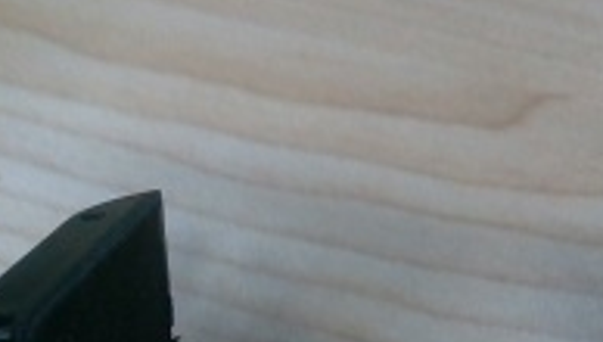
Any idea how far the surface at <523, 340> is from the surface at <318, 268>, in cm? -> around 3.7 cm
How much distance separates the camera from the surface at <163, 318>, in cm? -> around 9.3 cm
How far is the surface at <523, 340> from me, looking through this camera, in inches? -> around 4.4 in
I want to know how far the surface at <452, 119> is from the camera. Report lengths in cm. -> around 13.8 cm
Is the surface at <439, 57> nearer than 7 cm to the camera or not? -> nope
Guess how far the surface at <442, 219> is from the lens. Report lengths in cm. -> around 12.5 cm
